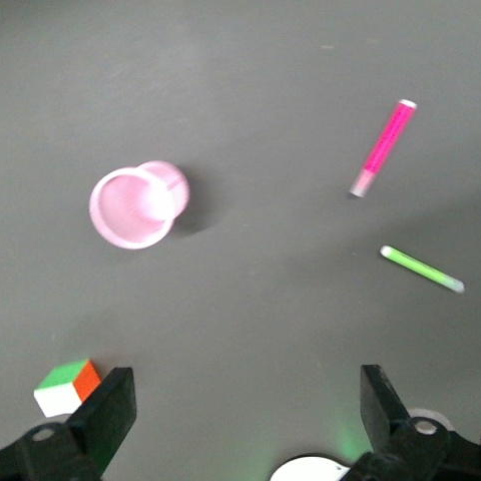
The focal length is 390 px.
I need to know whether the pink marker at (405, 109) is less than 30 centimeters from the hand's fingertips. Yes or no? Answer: No.
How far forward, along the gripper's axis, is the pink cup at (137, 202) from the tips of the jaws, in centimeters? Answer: About 36.4 centimeters along the axis.
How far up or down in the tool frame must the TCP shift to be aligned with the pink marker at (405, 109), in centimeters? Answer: You'd move 20.4 centimeters up.
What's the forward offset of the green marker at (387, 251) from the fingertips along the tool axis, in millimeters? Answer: I'd say 379 millimeters.
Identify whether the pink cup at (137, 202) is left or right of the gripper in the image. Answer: Left, I think.
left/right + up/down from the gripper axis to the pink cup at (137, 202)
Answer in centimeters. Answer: Move 17.2 centimeters to the left and 8.7 centimeters up.
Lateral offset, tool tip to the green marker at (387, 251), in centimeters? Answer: 16.7 centimeters to the right, more or less.
